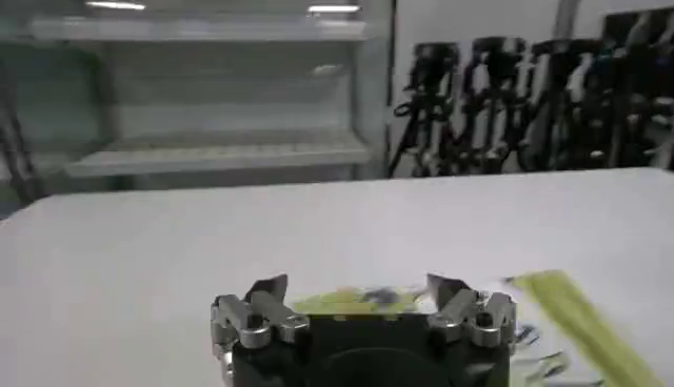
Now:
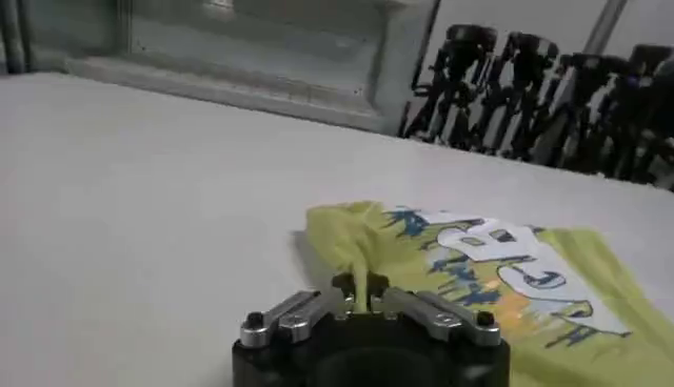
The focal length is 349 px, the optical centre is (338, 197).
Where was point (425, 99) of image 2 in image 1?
[408, 118]
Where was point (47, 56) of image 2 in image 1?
[47, 165]
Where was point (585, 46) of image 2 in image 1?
[554, 26]
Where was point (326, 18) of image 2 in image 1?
[297, 65]
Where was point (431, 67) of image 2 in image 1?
[406, 88]
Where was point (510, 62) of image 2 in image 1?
[481, 65]
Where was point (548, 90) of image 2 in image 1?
[527, 80]
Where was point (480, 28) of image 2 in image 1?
[444, 44]
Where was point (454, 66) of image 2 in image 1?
[428, 82]
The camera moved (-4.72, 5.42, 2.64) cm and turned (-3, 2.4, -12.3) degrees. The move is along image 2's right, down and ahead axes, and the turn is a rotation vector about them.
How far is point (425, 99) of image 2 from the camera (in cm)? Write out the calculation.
Match in image 1: (408, 118)
Lens distortion: small
Corrected for the turn = (408, 118) rotated by (3, -2.4, 12.3) degrees = (411, 115)
Shift in y = 115 - 99 = 16 px
Pixels from centre = 115 - 197 = -82 px
Depth = (focal length · move down - pixels from centre · move ahead) / shift = (349 · 5.42 - (-82) · 2.64) / 16 = (1891.58 - (-216.48)) / 16 = 2108.06 / 16 = 131.8 cm
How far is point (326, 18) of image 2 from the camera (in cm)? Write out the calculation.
Match in image 1: (297, 65)
Lens distortion: small
Corrected for the turn = (297, 65) rotated by (3, -2.4, 12.3) degrees = (313, 36)
Shift in y = 36 - 18 = 18 px
Pixels from centre = 36 - 197 = -161 px
Depth = (focal length · move down - pixels from centre · move ahead) / shift = (349 · 5.42 - (-161) · 2.64) / 18 = (1891.58 - (-425.04)) / 18 = 2316.62 / 18 = 128.7 cm
